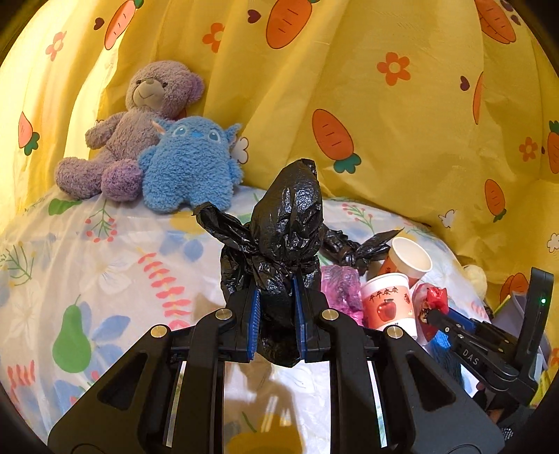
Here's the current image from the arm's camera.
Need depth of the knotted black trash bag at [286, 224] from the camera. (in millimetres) approx. 103 millimetres
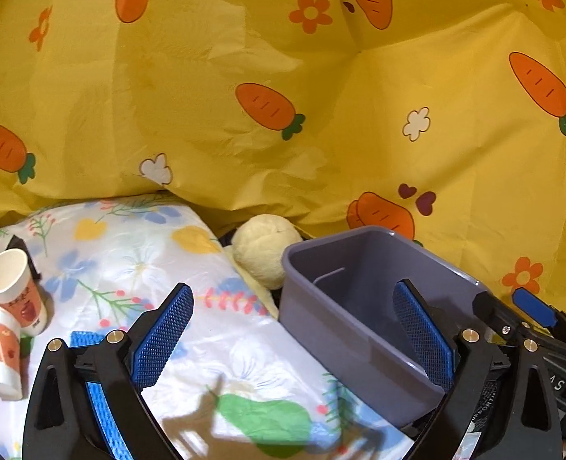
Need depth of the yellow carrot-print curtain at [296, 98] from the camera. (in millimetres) approx. 466 millimetres
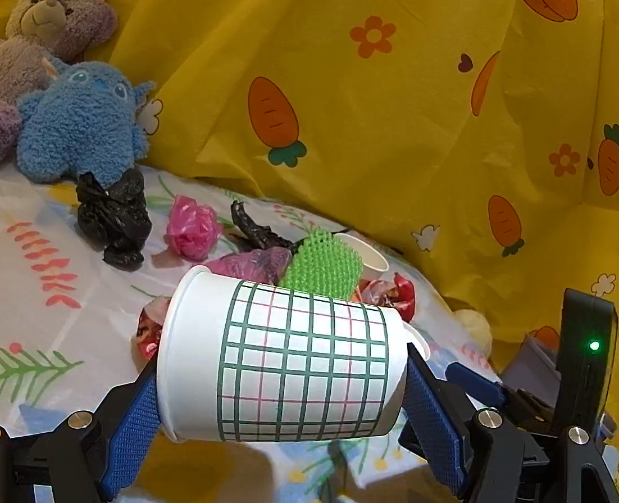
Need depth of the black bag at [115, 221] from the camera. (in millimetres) approx. 281 millimetres
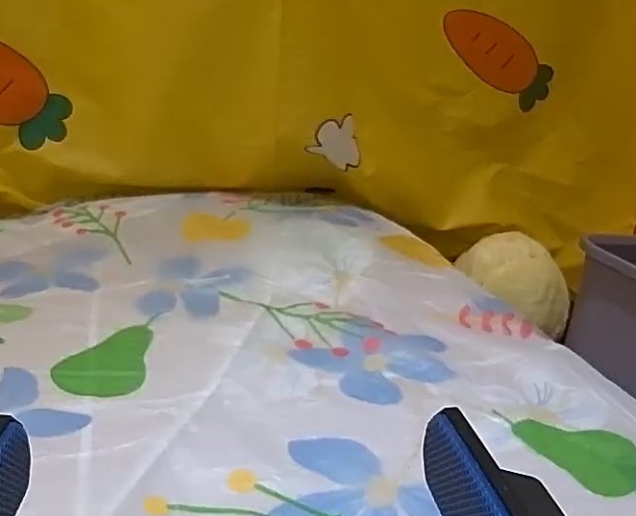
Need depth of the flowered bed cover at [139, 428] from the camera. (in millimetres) approx. 287 millimetres
